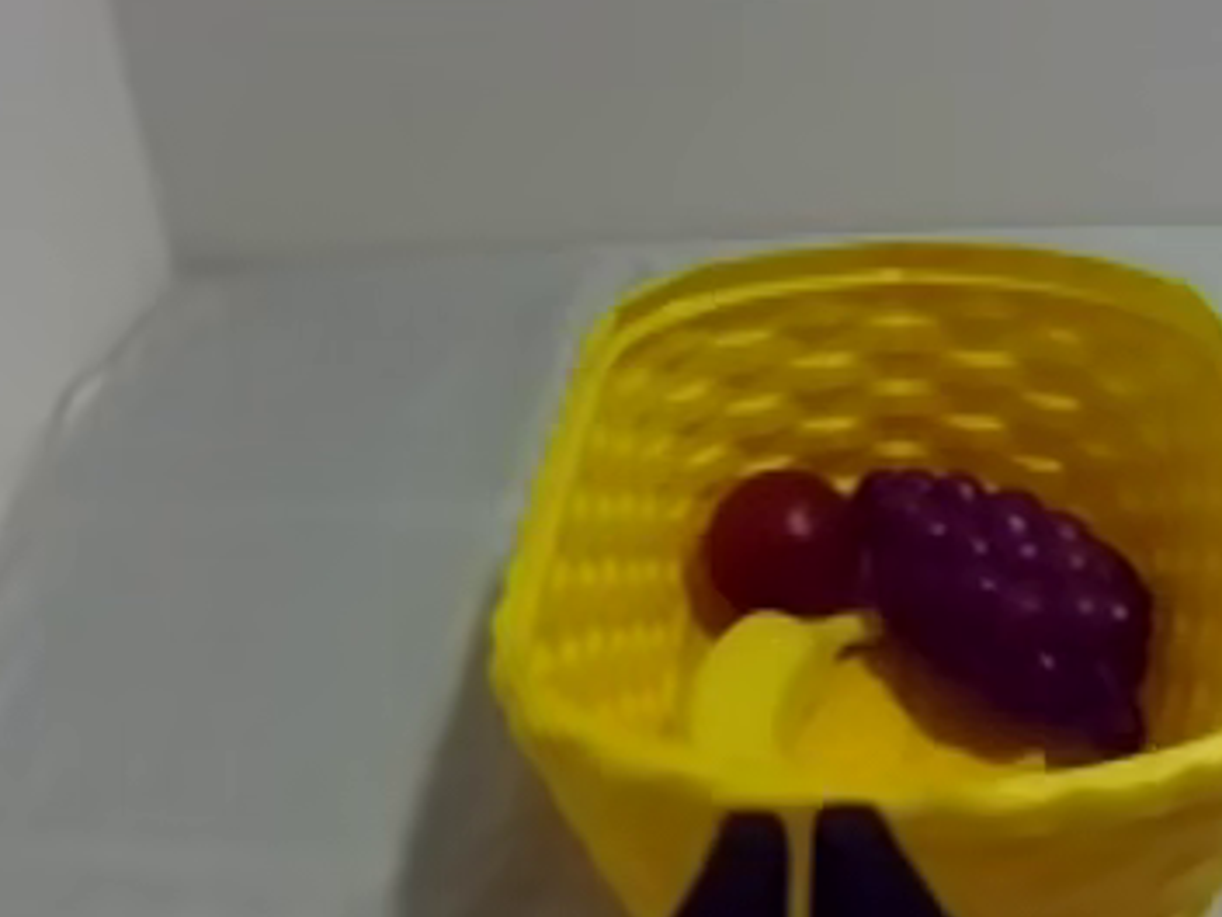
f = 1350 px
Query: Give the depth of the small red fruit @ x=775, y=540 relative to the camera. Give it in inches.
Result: 16.0 inches
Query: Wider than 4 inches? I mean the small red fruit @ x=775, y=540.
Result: no
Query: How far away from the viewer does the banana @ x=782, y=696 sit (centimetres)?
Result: 37.2 centimetres
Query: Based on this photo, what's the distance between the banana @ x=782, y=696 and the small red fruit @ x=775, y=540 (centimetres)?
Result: 5.6 centimetres
